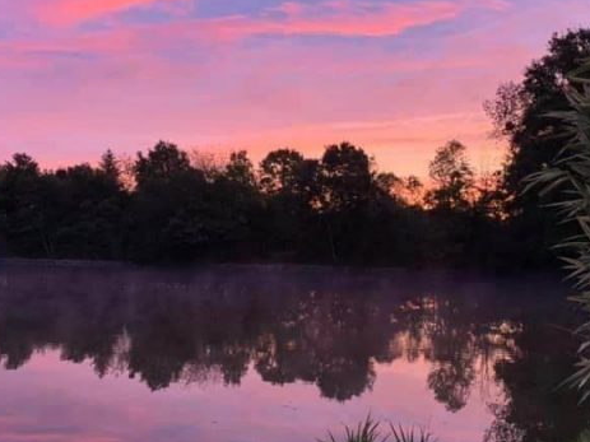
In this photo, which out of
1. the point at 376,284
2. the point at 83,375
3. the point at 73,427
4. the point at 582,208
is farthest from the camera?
the point at 376,284

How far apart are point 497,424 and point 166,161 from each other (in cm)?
5056

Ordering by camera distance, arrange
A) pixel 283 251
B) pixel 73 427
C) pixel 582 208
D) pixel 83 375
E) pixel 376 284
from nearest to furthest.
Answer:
pixel 582 208, pixel 73 427, pixel 83 375, pixel 376 284, pixel 283 251

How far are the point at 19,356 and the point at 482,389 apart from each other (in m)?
11.9

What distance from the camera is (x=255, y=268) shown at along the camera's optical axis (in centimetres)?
4839

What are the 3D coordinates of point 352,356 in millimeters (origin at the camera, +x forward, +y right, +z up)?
(19180, 1338, -3138)

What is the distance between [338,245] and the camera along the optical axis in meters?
47.4

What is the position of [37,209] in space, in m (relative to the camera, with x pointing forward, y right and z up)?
(57.27, -17.60, 0.80)

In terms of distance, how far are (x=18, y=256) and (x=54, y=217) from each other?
12.3ft

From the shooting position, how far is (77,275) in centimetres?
4856

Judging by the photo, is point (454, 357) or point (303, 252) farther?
point (303, 252)

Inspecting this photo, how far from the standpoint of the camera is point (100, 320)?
2787cm

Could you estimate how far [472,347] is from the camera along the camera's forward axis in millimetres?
20416

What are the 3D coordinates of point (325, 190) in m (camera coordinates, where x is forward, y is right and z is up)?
(47.22, 1.76, 1.76)

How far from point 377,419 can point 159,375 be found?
6772 millimetres

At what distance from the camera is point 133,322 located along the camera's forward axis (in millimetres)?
26963

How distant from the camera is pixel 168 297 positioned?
3632 centimetres

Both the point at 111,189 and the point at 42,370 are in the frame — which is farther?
the point at 111,189

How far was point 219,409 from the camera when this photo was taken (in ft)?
46.4

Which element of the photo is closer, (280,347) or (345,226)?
(280,347)

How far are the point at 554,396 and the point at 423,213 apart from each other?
32758mm

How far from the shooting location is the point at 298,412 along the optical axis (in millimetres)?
13606

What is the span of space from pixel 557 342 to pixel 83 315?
654 inches
